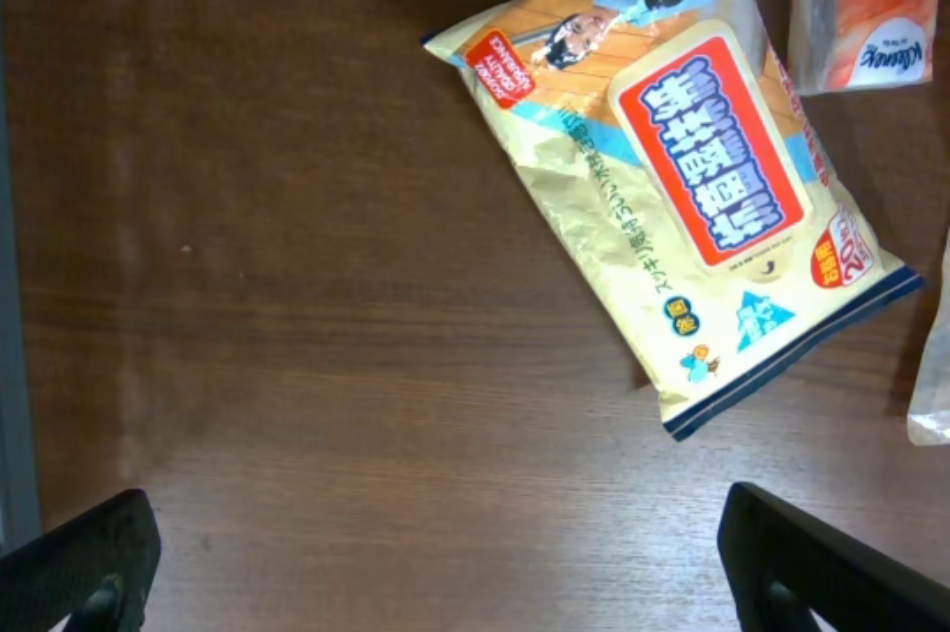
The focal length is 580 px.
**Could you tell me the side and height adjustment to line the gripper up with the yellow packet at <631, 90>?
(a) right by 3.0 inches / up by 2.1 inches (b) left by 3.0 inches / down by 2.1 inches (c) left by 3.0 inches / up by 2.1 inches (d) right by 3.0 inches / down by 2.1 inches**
(a)

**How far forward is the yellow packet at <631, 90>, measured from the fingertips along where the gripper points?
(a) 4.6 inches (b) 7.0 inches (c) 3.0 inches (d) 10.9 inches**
(b)

